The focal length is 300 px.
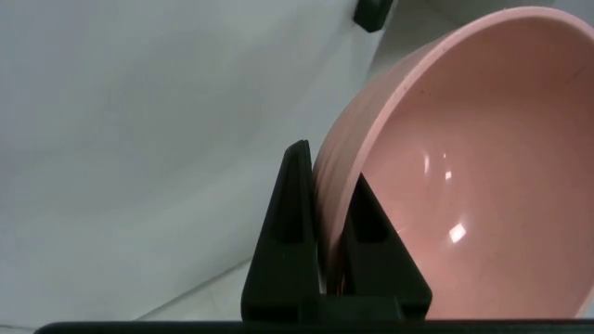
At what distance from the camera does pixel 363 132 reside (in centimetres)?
7.9

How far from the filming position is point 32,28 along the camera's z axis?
0.123 meters

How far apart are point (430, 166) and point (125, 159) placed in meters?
0.190

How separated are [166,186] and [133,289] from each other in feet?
0.645

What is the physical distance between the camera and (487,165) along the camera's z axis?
0.154 m

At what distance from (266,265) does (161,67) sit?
0.468 feet

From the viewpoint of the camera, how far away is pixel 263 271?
0.069 m

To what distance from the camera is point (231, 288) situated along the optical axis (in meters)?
0.631

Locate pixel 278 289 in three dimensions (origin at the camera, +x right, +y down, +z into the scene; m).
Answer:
(-0.004, 0.025, 0.065)

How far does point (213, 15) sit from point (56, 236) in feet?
0.644

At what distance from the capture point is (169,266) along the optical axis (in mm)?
372

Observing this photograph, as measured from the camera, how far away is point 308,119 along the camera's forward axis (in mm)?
294

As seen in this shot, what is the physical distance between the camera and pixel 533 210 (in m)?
0.148

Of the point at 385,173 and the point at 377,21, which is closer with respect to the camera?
the point at 385,173

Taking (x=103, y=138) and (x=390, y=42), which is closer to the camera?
(x=103, y=138)

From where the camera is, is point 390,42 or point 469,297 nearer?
point 469,297

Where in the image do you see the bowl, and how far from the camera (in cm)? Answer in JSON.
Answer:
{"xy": [464, 186], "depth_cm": 16.0}

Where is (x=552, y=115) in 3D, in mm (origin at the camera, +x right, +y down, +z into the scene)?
(111, -25, 129)
